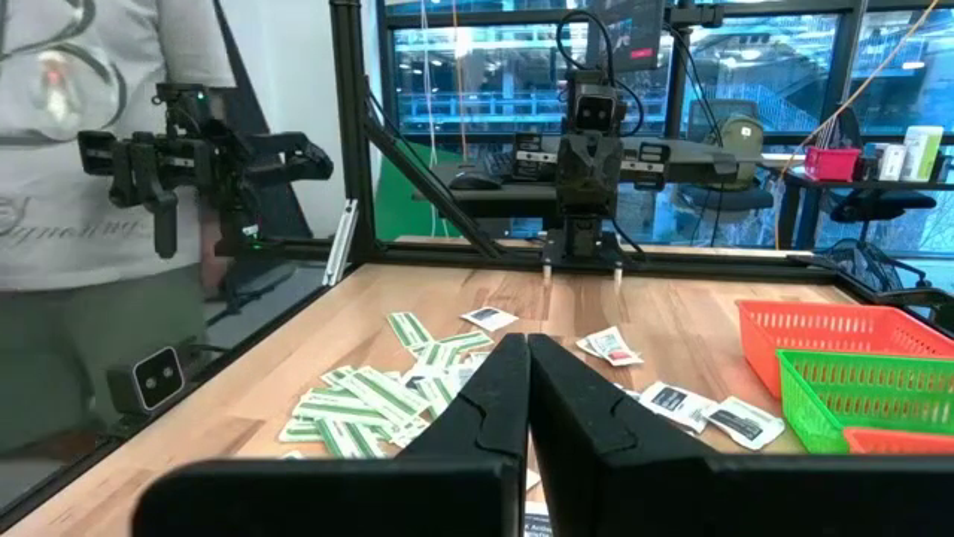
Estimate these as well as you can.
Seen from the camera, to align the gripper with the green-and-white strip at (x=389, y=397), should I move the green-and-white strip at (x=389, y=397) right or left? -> Right.
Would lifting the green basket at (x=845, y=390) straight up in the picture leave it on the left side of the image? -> No.
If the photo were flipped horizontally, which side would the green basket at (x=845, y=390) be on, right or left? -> Left.
